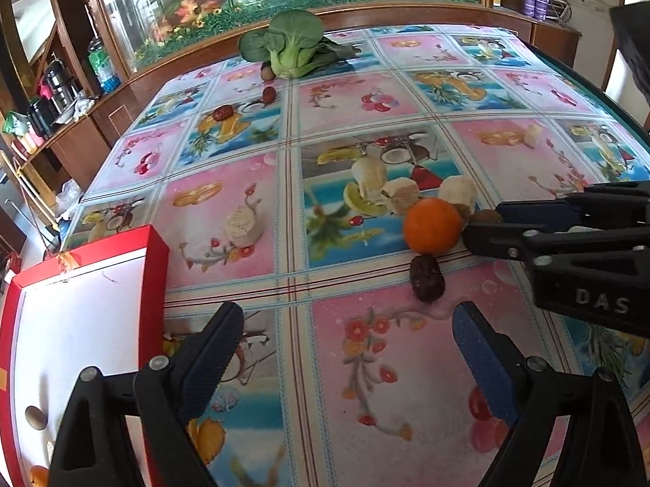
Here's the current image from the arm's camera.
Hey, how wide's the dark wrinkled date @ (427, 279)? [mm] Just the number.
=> 18
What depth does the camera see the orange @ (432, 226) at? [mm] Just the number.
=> 148
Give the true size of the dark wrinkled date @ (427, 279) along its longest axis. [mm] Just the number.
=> 26
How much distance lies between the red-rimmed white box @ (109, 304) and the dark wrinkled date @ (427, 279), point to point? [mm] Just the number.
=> 234
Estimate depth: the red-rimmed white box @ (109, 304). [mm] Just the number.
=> 159
